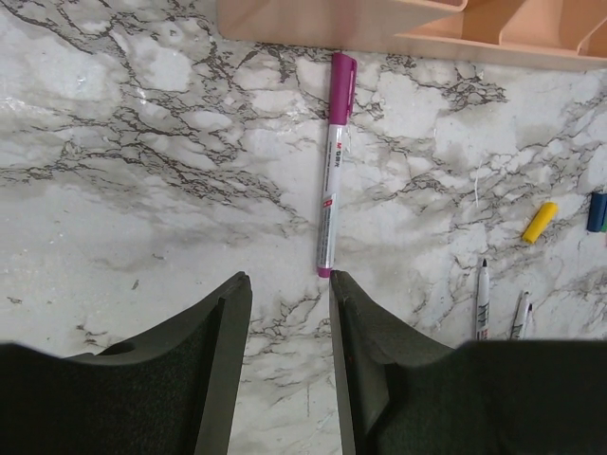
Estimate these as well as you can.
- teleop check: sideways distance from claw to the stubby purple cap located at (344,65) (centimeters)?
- 3.1 cm right
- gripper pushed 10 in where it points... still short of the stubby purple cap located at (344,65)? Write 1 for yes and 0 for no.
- 0
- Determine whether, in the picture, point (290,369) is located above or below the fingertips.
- below
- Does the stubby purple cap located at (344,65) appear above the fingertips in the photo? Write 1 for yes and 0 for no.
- 1
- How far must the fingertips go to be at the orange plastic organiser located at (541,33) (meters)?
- 0.260 m
